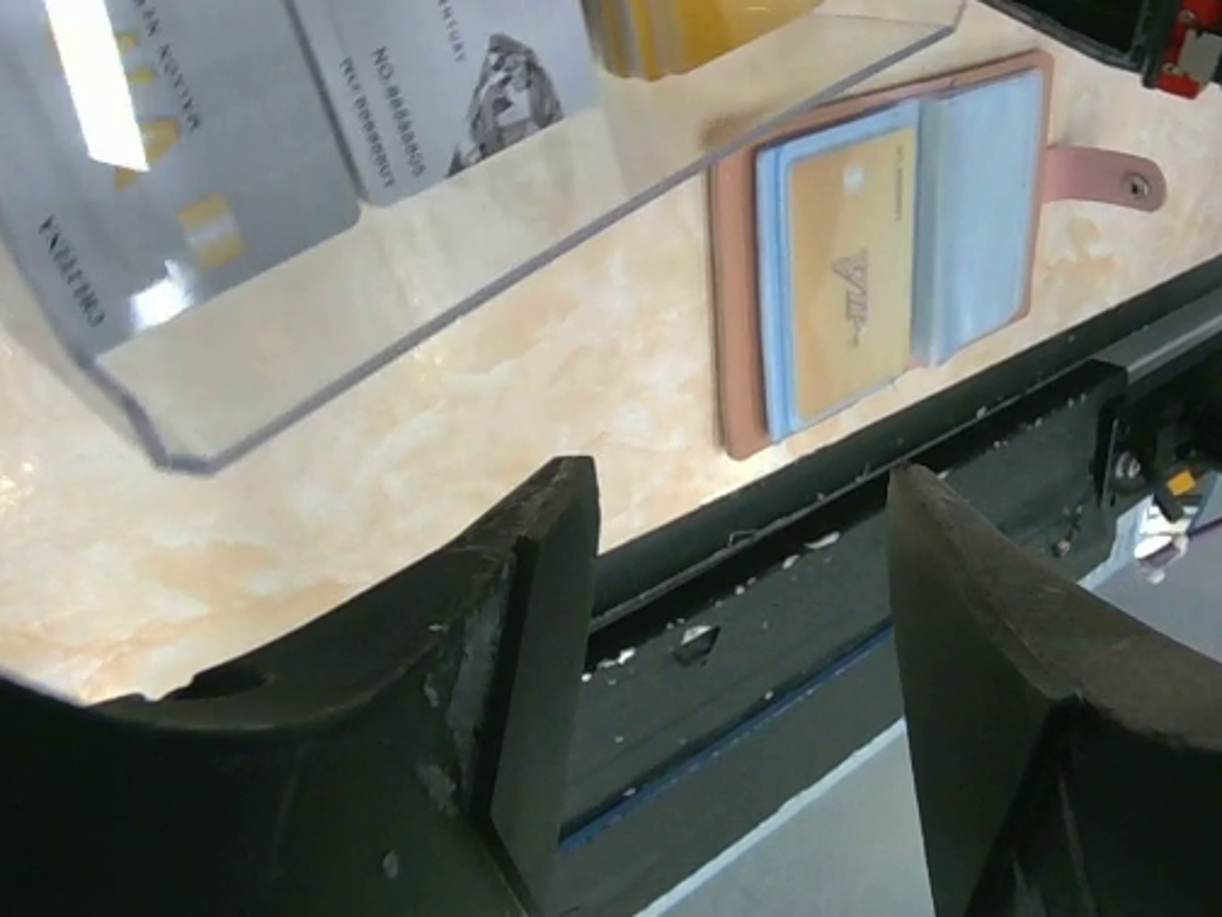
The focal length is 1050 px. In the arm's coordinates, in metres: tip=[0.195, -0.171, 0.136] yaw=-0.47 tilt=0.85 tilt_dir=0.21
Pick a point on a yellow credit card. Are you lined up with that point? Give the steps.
Yellow credit card: at (857, 185)
Where the gripper would land if lowered vertically: (369, 288)
Error right in the picture ≈ 0.152 m
Error up in the picture ≈ 0.002 m
Picture right, in the arm's axes = (cos(yaw), sin(yaw)) = (cos(-0.47), sin(-0.47)) = (0.892, -0.453)
Picture up, in the arm's axes = (-sin(yaw), cos(yaw)) = (0.453, 0.892)
Move = error right × picture right + error up × picture up = 0.152 × (0.892, -0.453) + 0.002 × (0.453, 0.892) = (0.136, -0.067) m
Goal = tip + move = (0.195, -0.171) + (0.136, -0.067) = (0.331, -0.238) m
Length of the move = √(0.136² + (-0.067)²) = 0.152 m
Lined up (within 0.02 m)? 0.152 ≥ 0.02, so no
